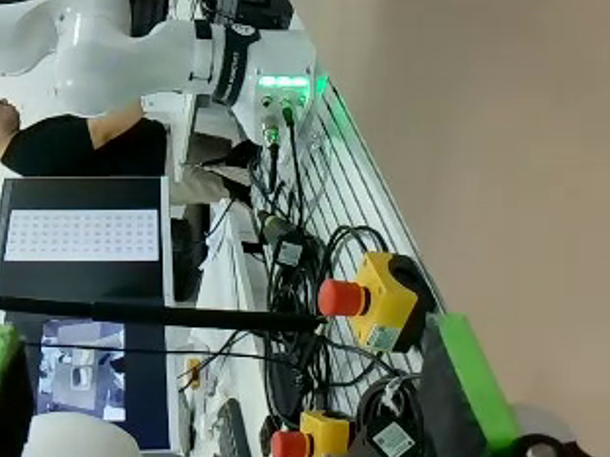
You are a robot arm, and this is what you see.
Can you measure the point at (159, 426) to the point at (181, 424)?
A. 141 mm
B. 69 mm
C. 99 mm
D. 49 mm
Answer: A. 141 mm
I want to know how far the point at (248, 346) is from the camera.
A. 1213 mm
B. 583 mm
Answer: A. 1213 mm
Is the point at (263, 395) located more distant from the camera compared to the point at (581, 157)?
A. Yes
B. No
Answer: A. Yes
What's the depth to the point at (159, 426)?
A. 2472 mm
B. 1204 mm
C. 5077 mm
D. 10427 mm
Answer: B. 1204 mm
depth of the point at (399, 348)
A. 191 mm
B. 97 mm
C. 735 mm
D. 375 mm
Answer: C. 735 mm
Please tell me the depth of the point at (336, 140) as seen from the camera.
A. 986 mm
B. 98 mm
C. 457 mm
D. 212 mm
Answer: A. 986 mm
